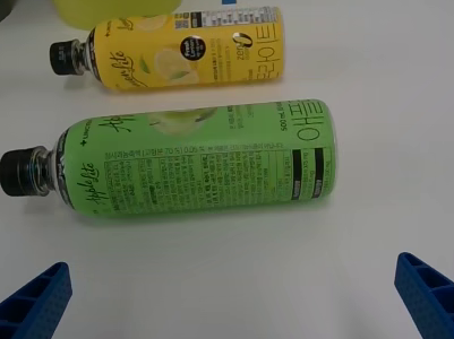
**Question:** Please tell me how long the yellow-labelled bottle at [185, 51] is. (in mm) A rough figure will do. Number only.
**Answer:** 202

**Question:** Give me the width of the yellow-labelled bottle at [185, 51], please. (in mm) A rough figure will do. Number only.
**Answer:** 60

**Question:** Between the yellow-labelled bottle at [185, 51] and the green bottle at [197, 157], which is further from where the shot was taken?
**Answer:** yellow-labelled bottle

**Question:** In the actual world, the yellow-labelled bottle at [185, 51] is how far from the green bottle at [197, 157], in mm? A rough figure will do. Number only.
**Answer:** 146

